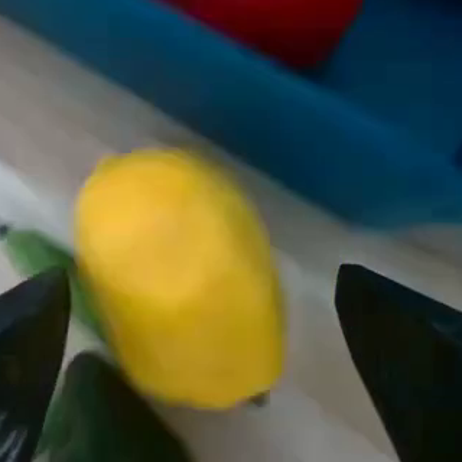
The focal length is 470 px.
- The yellow toy fruit width? No need to be exact.
- 0.04 m.
- How long is the yellow toy fruit physically? No need to be exact.
- 0.06 m.
- Estimate depth: the yellow toy fruit. No need to be exact.
- 0.09 m.
